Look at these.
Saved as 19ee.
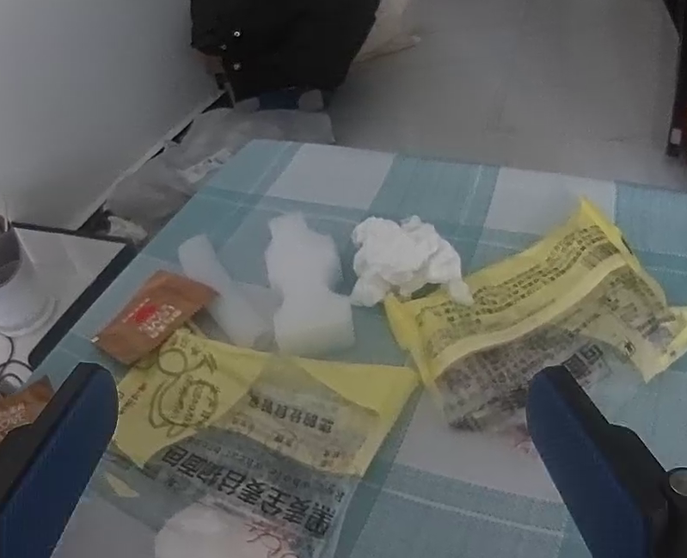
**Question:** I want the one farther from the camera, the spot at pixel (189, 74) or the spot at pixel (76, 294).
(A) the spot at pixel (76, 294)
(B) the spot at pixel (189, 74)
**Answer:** (B) the spot at pixel (189, 74)

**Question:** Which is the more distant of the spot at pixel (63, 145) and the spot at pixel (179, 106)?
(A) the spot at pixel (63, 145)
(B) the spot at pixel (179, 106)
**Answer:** (B) the spot at pixel (179, 106)

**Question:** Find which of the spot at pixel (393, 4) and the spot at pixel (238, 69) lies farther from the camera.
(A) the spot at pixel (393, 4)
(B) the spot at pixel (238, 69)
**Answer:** (A) the spot at pixel (393, 4)

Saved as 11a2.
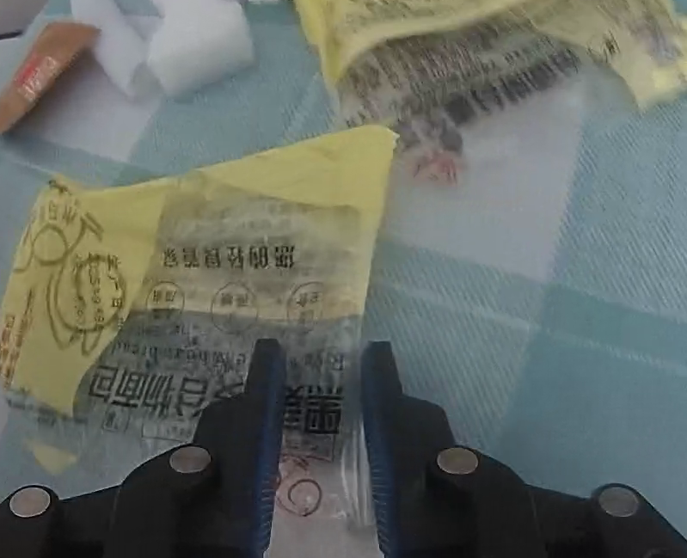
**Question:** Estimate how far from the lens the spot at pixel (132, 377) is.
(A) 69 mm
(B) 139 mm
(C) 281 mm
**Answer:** (B) 139 mm

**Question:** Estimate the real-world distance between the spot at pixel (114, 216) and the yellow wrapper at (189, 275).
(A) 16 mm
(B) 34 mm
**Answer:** (B) 34 mm

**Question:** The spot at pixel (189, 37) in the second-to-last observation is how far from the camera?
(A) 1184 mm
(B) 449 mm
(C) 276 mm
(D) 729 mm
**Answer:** (A) 1184 mm

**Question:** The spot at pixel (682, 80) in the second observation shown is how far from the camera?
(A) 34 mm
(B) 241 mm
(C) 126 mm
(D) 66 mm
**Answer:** (C) 126 mm

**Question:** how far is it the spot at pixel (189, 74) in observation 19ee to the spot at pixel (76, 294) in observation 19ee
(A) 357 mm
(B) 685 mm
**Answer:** (B) 685 mm

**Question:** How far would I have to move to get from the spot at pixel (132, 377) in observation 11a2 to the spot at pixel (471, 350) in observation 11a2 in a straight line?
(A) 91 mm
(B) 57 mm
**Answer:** (A) 91 mm

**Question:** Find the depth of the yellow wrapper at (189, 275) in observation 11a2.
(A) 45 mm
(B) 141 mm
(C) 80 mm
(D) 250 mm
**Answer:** (B) 141 mm

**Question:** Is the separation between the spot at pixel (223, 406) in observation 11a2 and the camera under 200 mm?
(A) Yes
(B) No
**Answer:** (A) Yes

